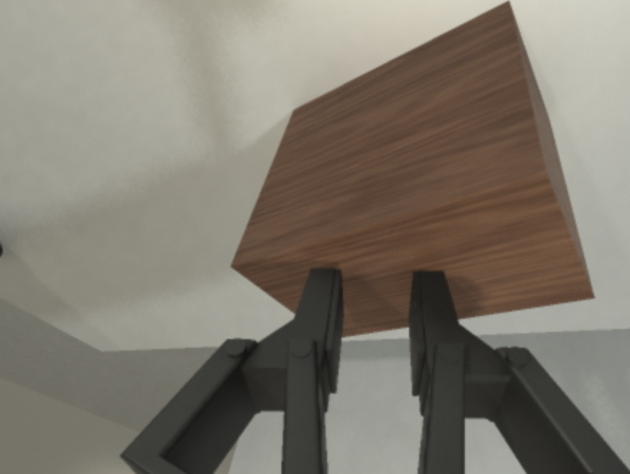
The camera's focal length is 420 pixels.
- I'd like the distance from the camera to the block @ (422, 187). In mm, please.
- 101 millimetres
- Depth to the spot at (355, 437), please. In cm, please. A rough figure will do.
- 61 centimetres
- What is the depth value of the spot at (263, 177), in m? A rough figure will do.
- 0.22 metres
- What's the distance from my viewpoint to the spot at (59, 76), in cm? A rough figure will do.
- 20 centimetres
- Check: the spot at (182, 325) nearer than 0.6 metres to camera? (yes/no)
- yes
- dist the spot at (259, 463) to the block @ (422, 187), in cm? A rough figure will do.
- 67 centimetres
